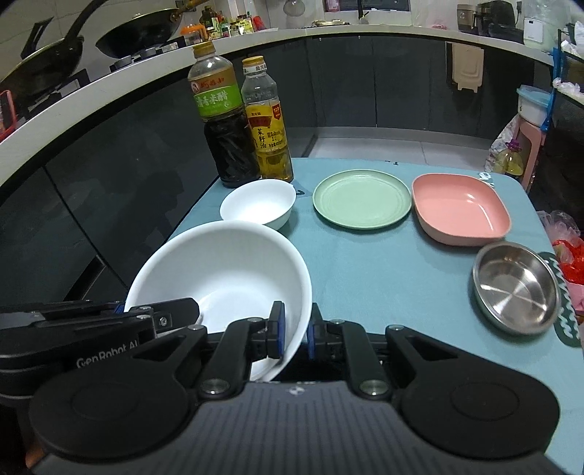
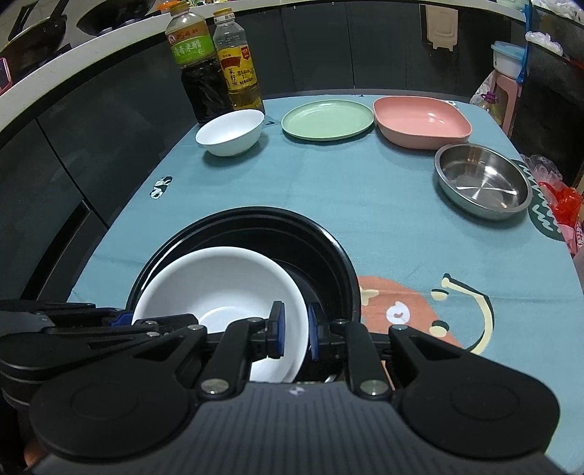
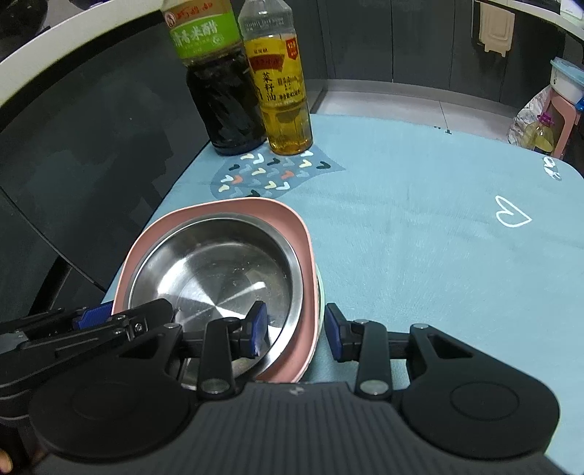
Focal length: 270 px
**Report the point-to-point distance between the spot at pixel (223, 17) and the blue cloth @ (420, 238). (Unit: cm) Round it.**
30 cm

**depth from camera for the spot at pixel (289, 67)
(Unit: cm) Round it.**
24 cm

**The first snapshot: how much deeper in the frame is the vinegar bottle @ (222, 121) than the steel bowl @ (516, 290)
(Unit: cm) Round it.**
16 cm

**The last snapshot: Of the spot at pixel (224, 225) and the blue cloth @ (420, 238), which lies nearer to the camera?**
the spot at pixel (224, 225)

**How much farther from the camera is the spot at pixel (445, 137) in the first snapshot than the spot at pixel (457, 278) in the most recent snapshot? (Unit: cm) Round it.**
130 cm

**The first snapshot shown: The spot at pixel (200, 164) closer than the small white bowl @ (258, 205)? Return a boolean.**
false

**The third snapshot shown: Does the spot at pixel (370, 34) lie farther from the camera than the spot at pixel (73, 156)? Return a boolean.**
true

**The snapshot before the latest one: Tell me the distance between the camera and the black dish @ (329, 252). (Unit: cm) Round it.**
19 cm

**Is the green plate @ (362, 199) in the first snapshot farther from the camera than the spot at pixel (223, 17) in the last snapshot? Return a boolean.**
true

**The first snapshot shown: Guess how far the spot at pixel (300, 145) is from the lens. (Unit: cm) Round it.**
145 cm

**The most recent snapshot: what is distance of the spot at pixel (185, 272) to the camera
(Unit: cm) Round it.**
18 cm

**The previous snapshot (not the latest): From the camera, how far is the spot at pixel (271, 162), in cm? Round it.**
36 cm

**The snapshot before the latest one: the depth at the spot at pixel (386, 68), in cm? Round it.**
140 cm

